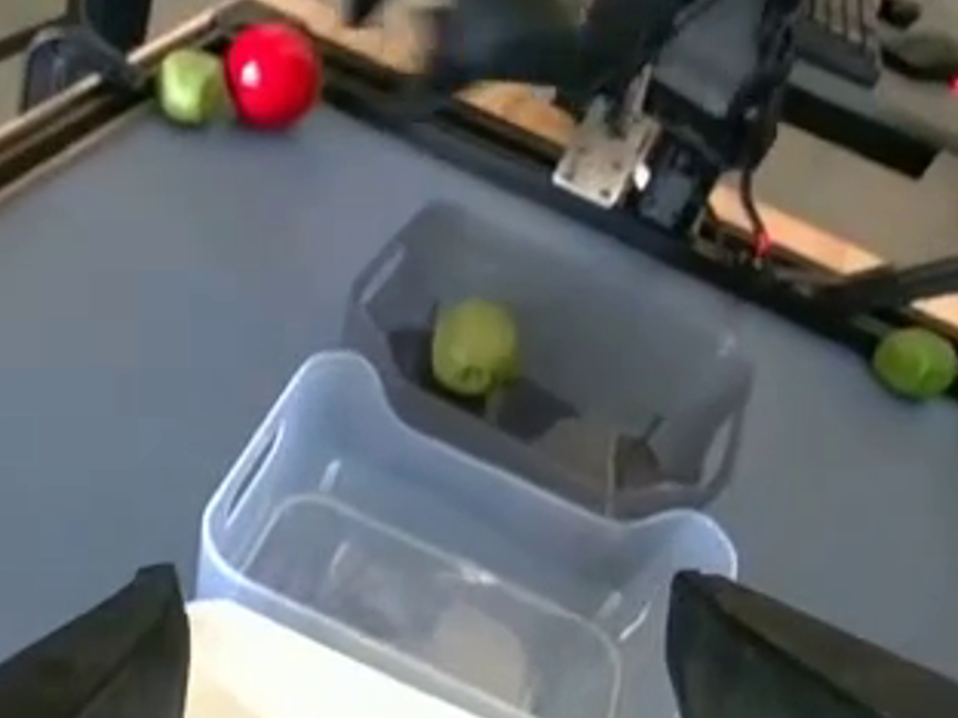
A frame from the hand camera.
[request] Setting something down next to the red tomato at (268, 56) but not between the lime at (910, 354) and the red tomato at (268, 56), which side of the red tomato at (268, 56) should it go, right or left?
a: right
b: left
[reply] b
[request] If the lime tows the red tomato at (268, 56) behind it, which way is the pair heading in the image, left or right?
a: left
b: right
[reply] b
